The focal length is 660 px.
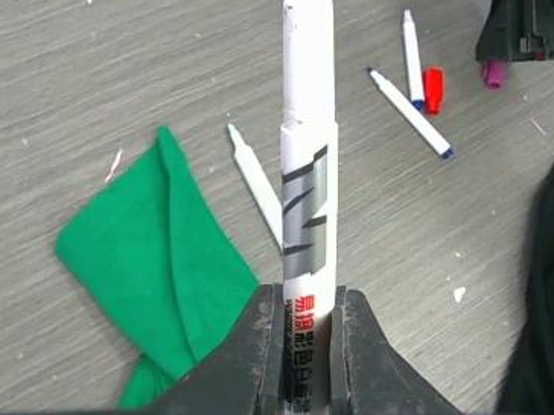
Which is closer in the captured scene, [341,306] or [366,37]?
[341,306]

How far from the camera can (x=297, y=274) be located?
12.0cm

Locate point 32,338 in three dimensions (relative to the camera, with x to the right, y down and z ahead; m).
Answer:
(-0.138, 0.075, 0.378)

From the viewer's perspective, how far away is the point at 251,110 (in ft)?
1.48

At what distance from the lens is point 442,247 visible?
1.453 feet

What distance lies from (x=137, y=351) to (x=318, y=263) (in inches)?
11.41

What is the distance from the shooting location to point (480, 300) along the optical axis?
435 mm

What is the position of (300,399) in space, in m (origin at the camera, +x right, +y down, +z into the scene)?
(0.005, 0.036, 0.122)

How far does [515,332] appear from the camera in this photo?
0.43 meters

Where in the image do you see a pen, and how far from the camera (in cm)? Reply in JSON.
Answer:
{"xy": [308, 133], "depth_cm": 11.5}

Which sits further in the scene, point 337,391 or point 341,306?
point 341,306

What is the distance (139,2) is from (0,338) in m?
0.24

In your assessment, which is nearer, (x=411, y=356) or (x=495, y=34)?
(x=411, y=356)

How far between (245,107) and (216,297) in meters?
0.14

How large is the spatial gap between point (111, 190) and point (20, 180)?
0.06 metres

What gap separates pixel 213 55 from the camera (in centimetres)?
45.9

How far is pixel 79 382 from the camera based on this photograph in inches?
14.76

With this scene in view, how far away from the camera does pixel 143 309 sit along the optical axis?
1.253 feet
